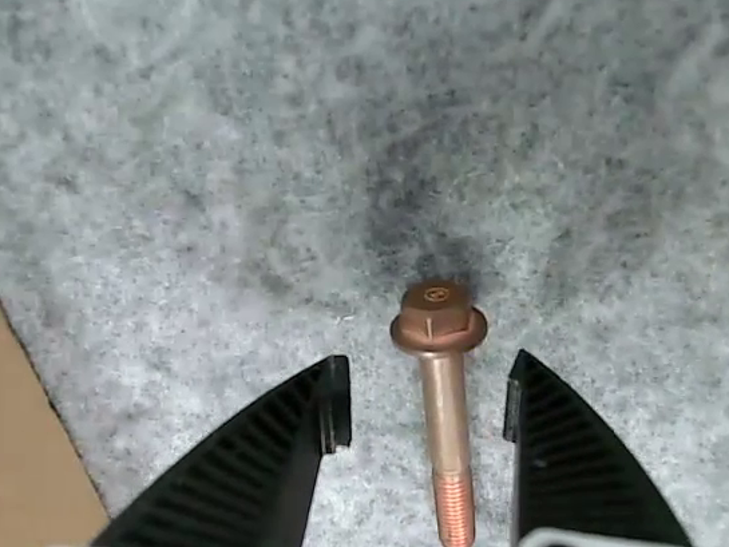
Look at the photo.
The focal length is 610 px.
How far back from the lens is the grey felt seen at [563, 123] (centimeters)? Return JSON. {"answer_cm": 12.0}
Can you tell if the cardboard box seen at [10, 458] is more than 7 cm away from the camera? Return JSON. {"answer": true}
Looking at this photo, would you say the spot at [110, 146] is nearer to the camera than the spot at [690, 39]? Return JSON. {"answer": false}
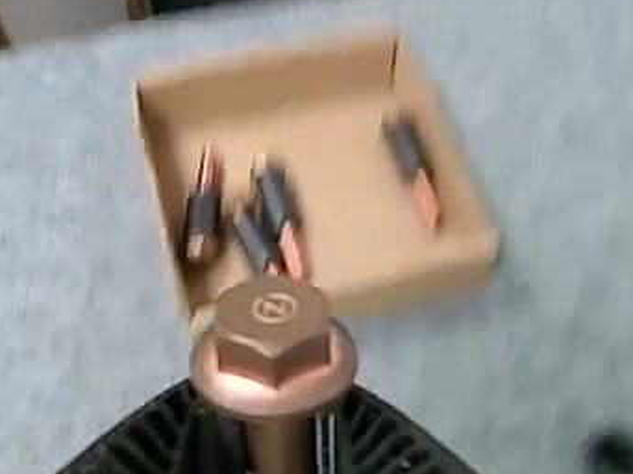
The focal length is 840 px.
How far back from the lens is the spot at [567, 184] (centimeters)? Return JSON. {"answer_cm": 49.1}
Can you tell if the spot at [434, 60] is more than 40 cm away from the camera? Return JSON. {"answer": true}
Looking at this photo, would you say the spot at [617, 397] is nearer to the camera than the spot at [265, 295]? Return JSON. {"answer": false}
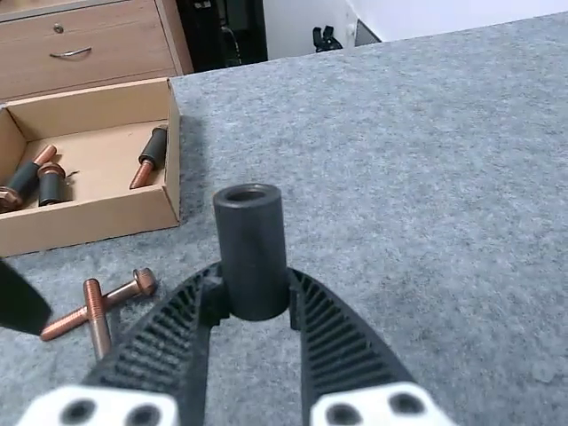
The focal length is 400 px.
How far back from the lens is the cardboard box seen at [98, 214] (centimeters)? Return JSON. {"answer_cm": 27.1}
Can you tell if the black sleeve seen at [250, 249] is more than 8.8 cm away from the camera? Return JSON. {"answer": true}
Looking at this photo, would you say the spot at [88, 351] is nearer to the camera than the spot at [328, 78]? Return JSON. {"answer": true}
